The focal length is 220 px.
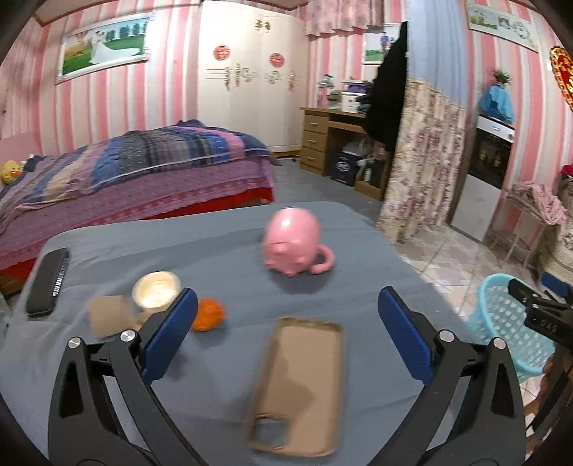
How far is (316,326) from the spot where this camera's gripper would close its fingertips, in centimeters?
12.5

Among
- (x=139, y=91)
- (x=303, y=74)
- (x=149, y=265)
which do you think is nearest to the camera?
(x=149, y=265)

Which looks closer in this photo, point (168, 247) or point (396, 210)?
point (168, 247)

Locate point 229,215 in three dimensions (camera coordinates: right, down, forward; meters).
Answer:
(-0.109, -0.024, 0.412)

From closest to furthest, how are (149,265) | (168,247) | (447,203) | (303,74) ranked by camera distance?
(149,265), (168,247), (447,203), (303,74)

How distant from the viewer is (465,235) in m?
1.443

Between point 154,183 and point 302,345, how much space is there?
102.8 centimetres

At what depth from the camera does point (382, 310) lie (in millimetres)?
101

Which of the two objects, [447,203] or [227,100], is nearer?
[447,203]

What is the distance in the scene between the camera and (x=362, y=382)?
0.169 m

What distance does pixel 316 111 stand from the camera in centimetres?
213.8

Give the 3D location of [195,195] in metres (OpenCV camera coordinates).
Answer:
(-0.479, -0.170, 1.086)

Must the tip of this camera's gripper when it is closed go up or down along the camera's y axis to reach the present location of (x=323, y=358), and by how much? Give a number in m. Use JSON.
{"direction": "down", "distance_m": 0.096}

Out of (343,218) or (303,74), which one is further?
(303,74)

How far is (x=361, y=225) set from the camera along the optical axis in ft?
1.387

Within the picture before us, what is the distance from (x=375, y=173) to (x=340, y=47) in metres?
1.833

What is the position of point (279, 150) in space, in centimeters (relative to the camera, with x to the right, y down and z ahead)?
(-10.3, -107.0, 293.3)

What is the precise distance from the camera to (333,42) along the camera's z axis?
2129 millimetres

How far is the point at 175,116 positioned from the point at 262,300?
3.043m

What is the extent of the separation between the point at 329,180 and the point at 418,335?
7.558 feet

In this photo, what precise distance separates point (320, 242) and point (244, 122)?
2.533 metres

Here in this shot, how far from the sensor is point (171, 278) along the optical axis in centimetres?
25.5

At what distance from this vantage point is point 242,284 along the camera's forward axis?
0.279m

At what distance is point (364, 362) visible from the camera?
189 mm

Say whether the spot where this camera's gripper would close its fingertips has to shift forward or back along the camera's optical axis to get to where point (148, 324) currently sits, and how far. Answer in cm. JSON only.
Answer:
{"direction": "back", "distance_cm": 6.1}

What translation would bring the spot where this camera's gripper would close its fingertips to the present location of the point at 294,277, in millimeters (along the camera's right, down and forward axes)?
(11, 33, 166)

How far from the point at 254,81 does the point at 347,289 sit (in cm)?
276.1
